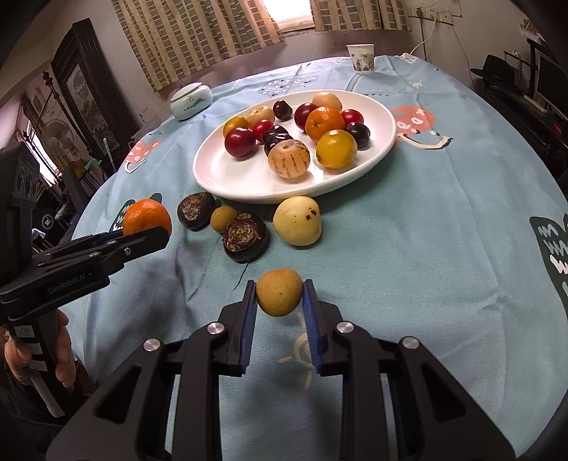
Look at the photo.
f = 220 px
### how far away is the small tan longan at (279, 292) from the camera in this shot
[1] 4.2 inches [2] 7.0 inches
[1] 4.2 inches

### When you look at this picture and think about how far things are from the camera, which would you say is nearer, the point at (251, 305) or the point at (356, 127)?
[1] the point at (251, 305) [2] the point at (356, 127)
[1] the point at (251, 305)

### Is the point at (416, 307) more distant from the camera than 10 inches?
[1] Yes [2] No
[2] No

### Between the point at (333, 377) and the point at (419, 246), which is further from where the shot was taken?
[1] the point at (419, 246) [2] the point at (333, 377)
[1] the point at (419, 246)

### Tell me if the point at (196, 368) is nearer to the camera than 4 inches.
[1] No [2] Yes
[2] Yes

